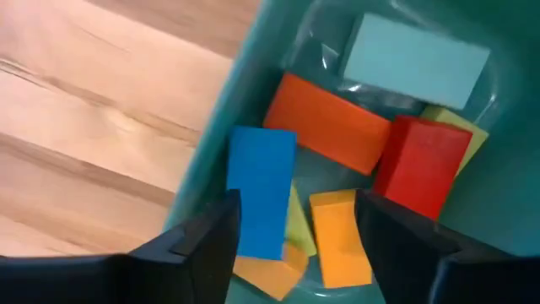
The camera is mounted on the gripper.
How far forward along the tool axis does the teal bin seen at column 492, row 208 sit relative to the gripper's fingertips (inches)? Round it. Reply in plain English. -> The remaining forward travel before the fingers are even with the teal bin seen at column 492, row 208 is 1 in.
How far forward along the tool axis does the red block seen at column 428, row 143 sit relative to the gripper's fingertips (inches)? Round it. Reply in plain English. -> The remaining forward travel before the fingers are even with the red block seen at column 428, row 143 is 1 in.
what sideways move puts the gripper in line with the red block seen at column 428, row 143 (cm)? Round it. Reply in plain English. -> Centering the tool tip on the red block seen at column 428, row 143 calls for a sideways translation of 6 cm right.
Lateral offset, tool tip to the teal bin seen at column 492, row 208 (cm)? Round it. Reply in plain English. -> The lateral move that lines the hand up with the teal bin seen at column 492, row 208 is 10 cm right.
